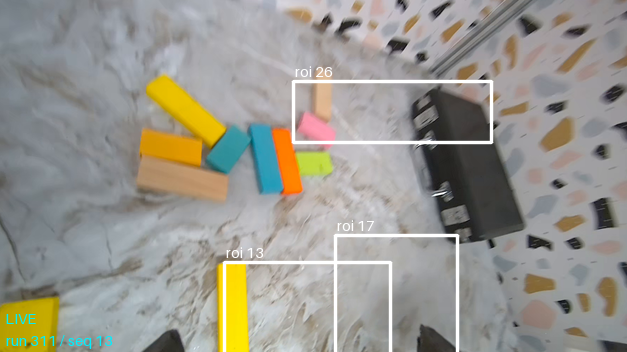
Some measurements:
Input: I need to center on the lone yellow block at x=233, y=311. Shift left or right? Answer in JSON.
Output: {"answer": "left"}
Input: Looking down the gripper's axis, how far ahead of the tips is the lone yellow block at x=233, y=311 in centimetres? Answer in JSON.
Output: {"answer_cm": 11.9}
